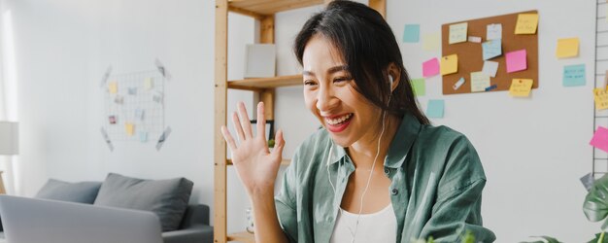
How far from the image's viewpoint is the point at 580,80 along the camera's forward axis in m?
2.40

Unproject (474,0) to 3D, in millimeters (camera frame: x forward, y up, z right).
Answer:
(2678, 515, 726)

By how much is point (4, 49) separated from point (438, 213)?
5.40 metres

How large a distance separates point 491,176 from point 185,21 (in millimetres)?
2211

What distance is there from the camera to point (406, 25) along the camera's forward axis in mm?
2881

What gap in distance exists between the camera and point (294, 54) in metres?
1.48

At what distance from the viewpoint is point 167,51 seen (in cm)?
410

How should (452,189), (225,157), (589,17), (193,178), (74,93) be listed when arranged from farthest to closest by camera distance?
(74,93), (193,178), (225,157), (589,17), (452,189)

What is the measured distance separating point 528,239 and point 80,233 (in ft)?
5.53

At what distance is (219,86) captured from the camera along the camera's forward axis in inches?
129

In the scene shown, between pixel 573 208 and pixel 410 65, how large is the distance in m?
0.93

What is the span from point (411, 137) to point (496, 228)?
4.46 feet

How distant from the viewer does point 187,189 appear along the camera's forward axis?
369cm

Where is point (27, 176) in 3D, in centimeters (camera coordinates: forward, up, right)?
(554, -48, -243)

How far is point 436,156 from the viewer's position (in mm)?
1371

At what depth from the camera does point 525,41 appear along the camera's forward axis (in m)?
2.53

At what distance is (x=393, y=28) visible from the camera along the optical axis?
9.62 feet

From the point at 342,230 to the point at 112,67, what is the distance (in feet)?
11.6

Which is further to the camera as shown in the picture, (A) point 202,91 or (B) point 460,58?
(A) point 202,91

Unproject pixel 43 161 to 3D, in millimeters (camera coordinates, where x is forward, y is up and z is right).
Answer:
(5359, -344, -2223)

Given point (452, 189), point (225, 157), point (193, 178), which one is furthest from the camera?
point (193, 178)

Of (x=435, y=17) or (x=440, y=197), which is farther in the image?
(x=435, y=17)
